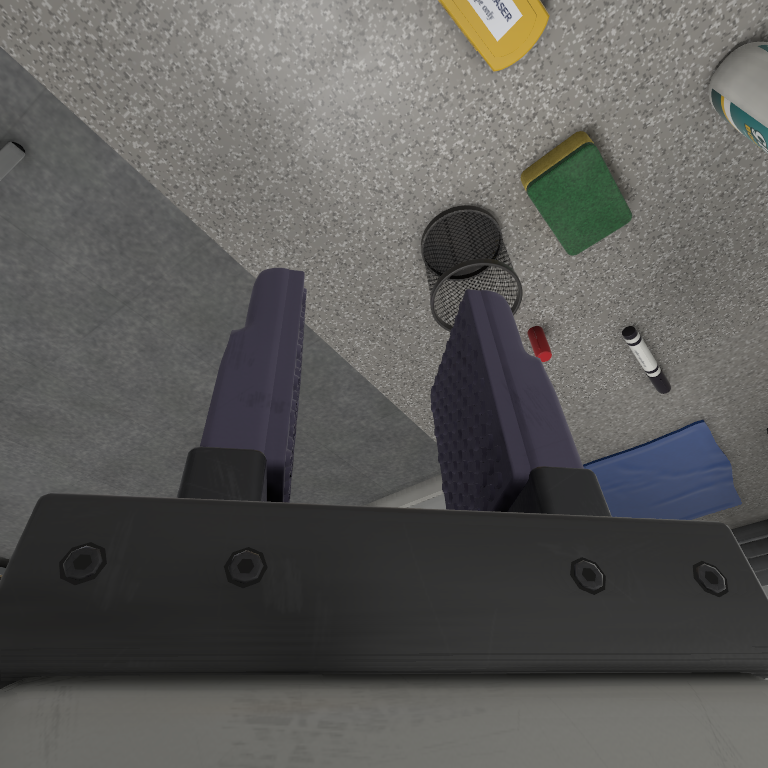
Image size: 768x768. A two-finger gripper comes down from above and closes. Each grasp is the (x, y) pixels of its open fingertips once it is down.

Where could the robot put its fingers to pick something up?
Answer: [[531, 220], [618, 161]]

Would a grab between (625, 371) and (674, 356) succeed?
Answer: Yes

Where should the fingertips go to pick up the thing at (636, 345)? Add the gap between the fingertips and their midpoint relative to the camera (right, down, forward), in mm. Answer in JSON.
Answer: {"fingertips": [[630, 365], [661, 350]], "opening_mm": 39, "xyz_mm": [335, -33, 656]}

